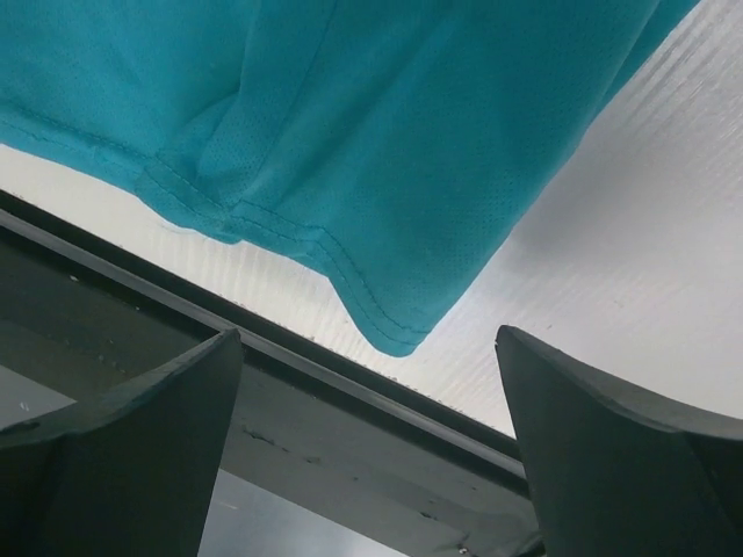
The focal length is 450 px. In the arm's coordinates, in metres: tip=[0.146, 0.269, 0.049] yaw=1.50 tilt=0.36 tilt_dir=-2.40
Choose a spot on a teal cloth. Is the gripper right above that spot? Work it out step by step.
Teal cloth: at (373, 142)
Where the gripper would land: (384, 299)
Error right in the picture ≈ -0.007 m
Error up in the picture ≈ 0.054 m
Picture right, in the arm's axes = (cos(yaw), sin(yaw)) = (cos(1.50), sin(1.50)) = (0.071, 0.997)
Picture up, in the arm's axes = (-sin(yaw), cos(yaw)) = (-0.997, 0.071)
Move = error right · picture right + error up · picture up = -0.007 · (0.071, 0.997) + 0.054 · (-0.997, 0.071) = (-0.054, -0.003) m
Goal = tip + move = (0.146, 0.269) + (-0.054, -0.003) = (0.092, 0.266) m
Length of the move = √((-0.054)² + (-0.003)²) = 0.054 m
Lined up (within 0.02 m)? 0.054 ≥ 0.02, so no
